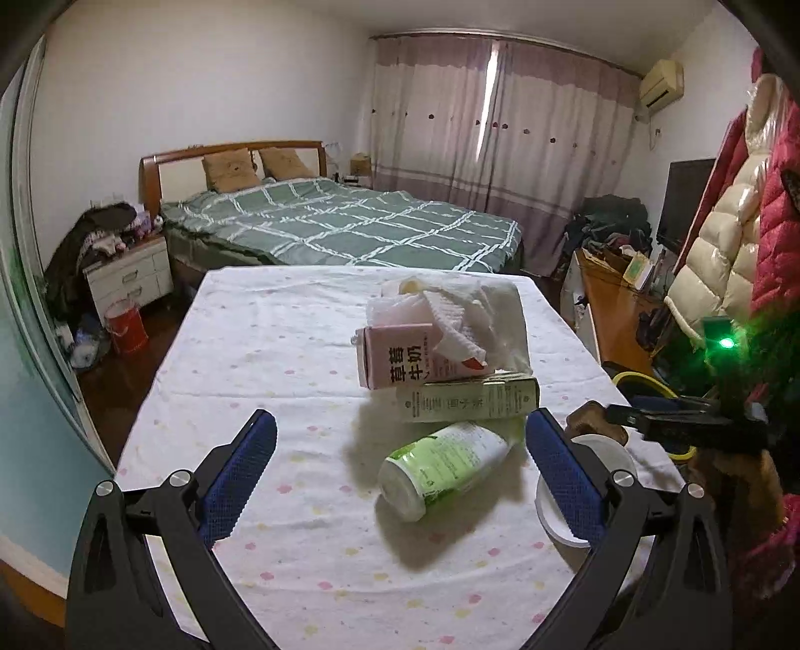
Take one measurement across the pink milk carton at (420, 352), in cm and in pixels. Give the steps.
Physical span ≈ 4.6 cm
Edge pixels: (418, 324), (424, 382)
Span in pixels = √((424 − 418)² + (382 − 324)²) = 58 px
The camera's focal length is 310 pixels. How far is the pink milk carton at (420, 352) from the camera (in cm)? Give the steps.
Depth = focal length × physical span / span in pixels = 310 × 4.6 / 58 = 24.6 cm
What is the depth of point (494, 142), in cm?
264.4
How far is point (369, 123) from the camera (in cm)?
309.8
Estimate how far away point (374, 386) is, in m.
0.230
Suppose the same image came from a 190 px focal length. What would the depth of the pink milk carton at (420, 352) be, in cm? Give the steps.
Depth = focal length × physical span / span in pixels = 190 × 4.6 / 58 = 15.1 cm
